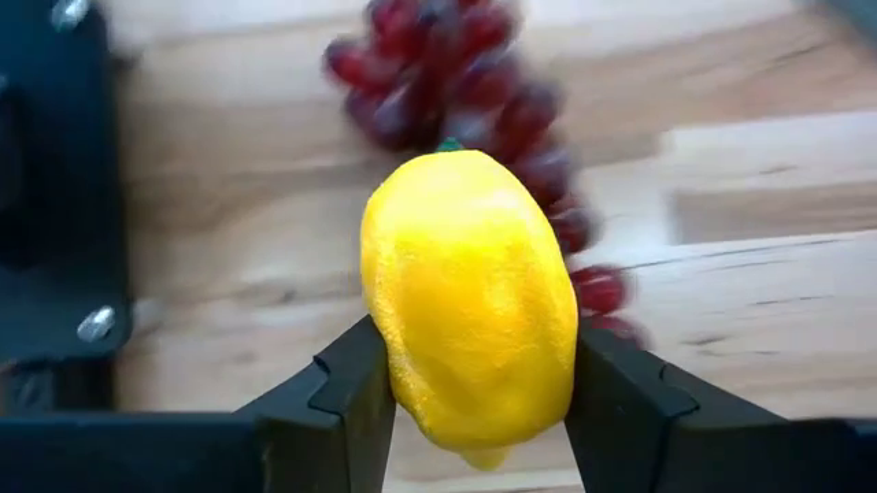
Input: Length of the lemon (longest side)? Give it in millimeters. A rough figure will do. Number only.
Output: 60
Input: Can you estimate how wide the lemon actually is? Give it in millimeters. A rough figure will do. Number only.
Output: 37
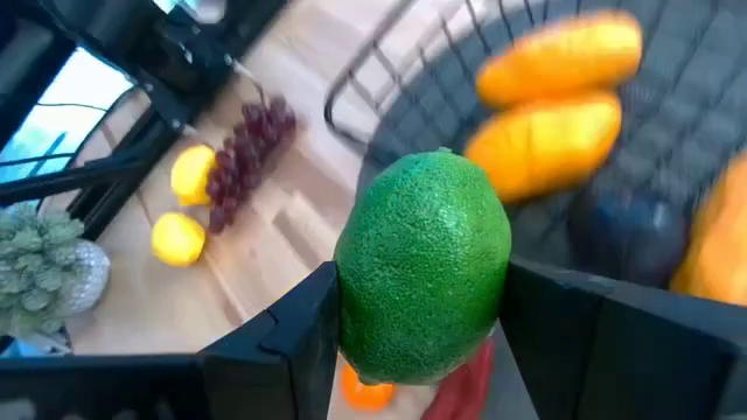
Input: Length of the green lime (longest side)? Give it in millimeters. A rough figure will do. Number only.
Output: 60
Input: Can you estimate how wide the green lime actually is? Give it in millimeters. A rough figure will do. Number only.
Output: 43
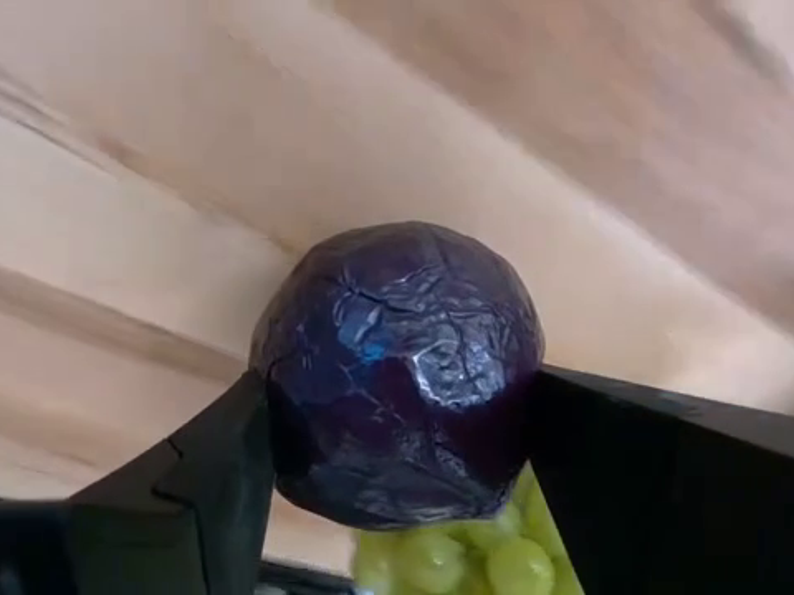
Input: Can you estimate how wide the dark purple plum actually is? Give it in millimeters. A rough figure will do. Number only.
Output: 48
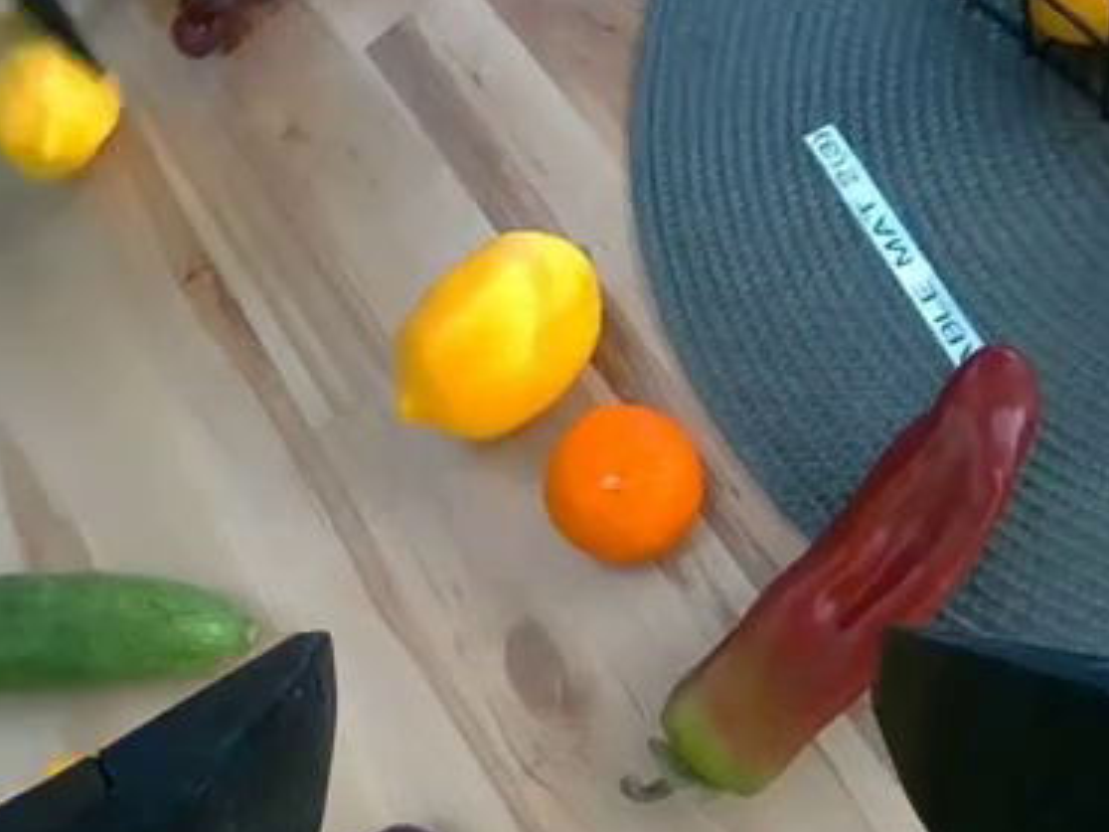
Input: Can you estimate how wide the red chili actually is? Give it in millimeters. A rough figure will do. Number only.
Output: 31
